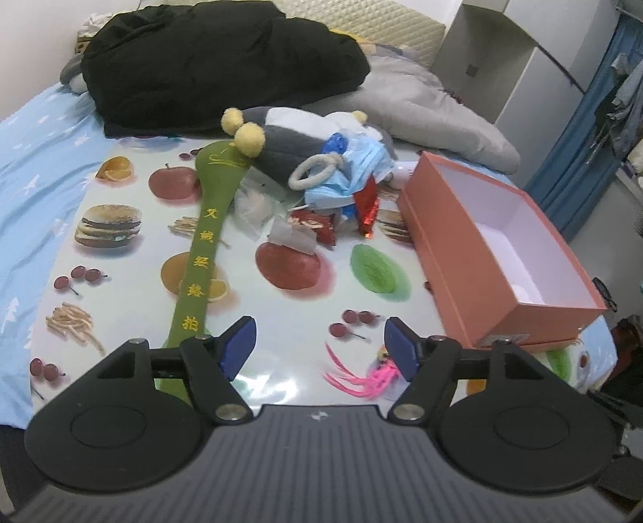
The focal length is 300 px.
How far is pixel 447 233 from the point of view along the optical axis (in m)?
0.409

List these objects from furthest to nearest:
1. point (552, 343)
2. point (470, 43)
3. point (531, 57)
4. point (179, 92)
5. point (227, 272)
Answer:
point (470, 43), point (531, 57), point (179, 92), point (552, 343), point (227, 272)

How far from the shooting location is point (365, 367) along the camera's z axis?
0.305m

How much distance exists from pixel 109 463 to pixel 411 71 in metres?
1.587

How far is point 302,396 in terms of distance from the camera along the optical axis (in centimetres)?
26.4

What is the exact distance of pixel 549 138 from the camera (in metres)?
1.761

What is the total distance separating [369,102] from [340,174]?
35.3 centimetres

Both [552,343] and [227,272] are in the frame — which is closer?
[227,272]

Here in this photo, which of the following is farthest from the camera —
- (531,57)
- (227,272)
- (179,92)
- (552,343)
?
(531,57)

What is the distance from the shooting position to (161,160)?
0.445 m

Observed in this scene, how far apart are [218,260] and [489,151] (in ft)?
3.208

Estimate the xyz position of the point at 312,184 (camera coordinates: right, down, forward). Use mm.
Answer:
(-11, -98, 424)

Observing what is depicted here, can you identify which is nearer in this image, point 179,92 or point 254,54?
point 179,92

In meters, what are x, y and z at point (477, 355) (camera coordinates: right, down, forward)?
(0.054, 0.035, 0.089)

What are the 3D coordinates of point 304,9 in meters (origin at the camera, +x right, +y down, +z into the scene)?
(-0.097, -1.494, 1.405)

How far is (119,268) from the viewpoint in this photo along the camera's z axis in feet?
0.945

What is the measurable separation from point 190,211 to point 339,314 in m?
0.244

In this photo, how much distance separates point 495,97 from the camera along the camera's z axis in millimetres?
1650

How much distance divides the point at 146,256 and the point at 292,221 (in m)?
0.205

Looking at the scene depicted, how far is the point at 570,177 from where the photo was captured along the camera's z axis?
1701mm

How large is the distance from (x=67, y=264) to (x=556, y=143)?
9.367 feet

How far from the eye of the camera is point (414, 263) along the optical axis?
461mm

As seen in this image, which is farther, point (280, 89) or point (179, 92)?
point (280, 89)
